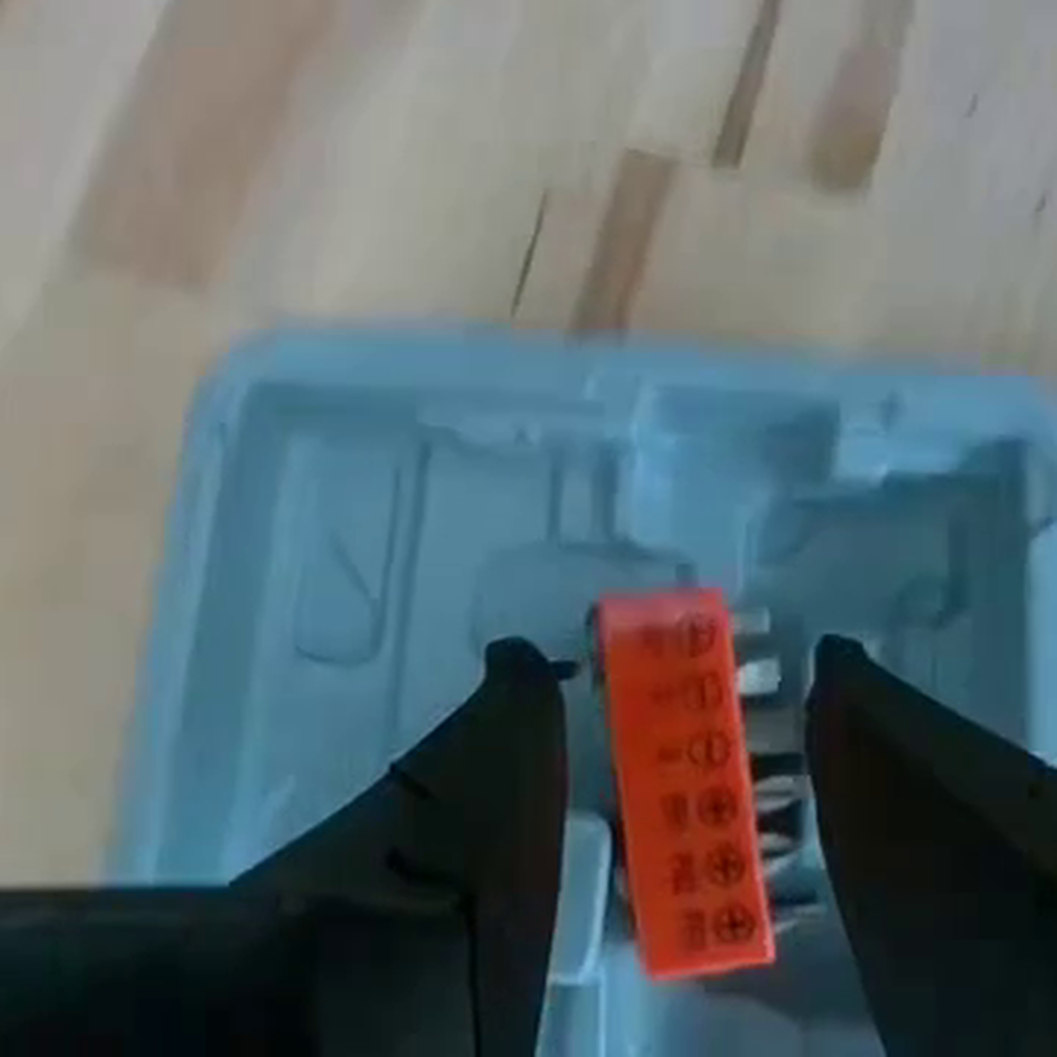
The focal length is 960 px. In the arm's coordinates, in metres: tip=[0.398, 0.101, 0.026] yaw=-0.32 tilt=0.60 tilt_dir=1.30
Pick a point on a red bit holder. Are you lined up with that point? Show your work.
Red bit holder: pixel (676, 779)
Spot straight below the gripper: (689, 702)
Gap right in the picture ~ -0.002 m
Gap up in the picture ~ -0.009 m
Picture right, in the arm's axes = (cos(yaw), sin(yaw)) = (cos(-0.32), sin(-0.32)) = (0.949, -0.315)
Picture up, in the arm's axes = (-sin(yaw), cos(yaw)) = (0.315, 0.949)
Move = gap right * picture right + gap up * picture up = -0.002 * (0.949, -0.315) + (-0.009) * (0.315, 0.949) = (-0.005, -0.008) m
Goal = tip + move = (0.398, 0.101) + (-0.005, -0.008) = (0.393, 0.093) m
Length of the move = sqrt((-0.005)**2 + (-0.008)**2) = 0.009 m
Lined up (within 0.02 m)? 0.009 < 0.02, so yes
